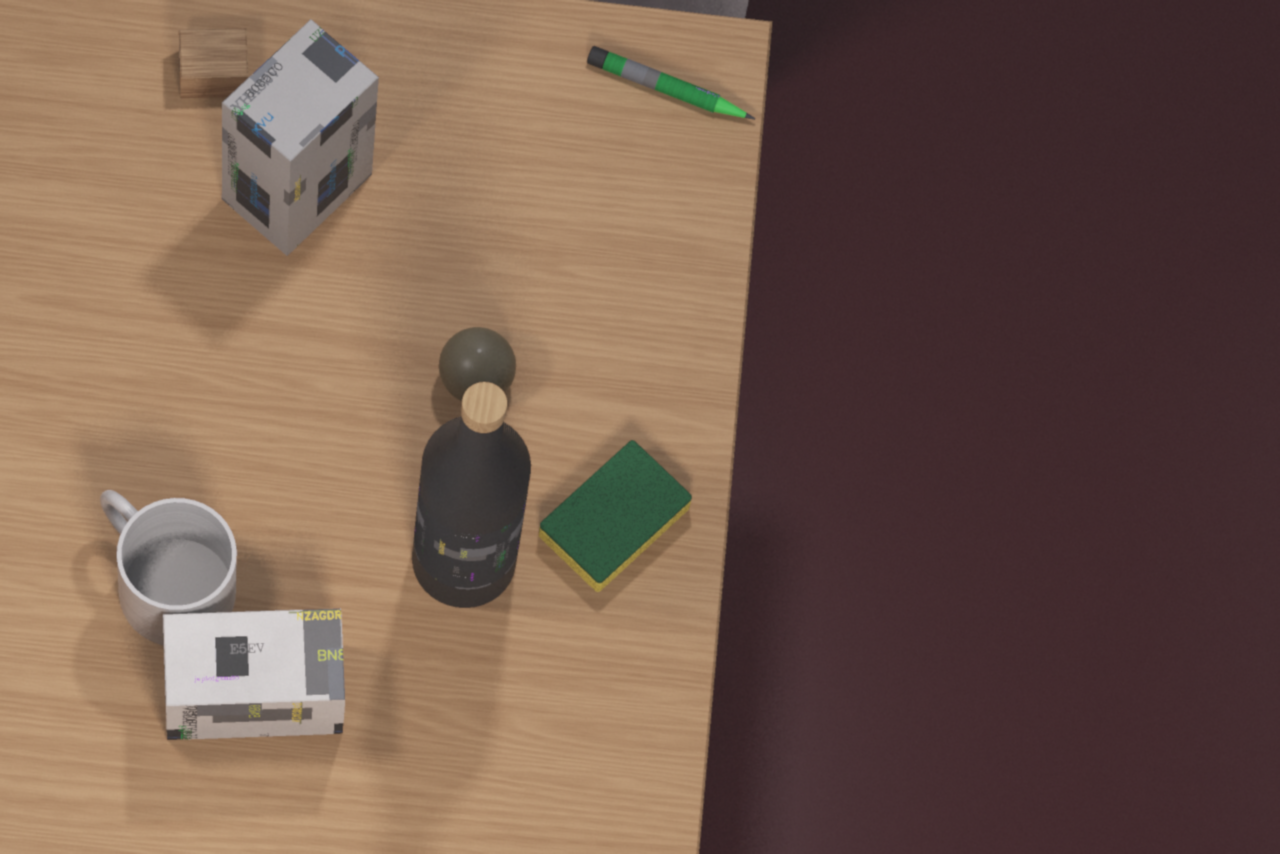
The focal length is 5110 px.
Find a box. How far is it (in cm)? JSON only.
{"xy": [298, 137], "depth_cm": 363.4}
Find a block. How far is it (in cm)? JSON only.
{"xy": [212, 62], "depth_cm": 379.6}
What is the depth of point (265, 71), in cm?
365.1
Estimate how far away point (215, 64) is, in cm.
379.6
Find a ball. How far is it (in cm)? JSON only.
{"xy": [476, 361], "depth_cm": 370.3}
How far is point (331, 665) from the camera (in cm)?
358.6
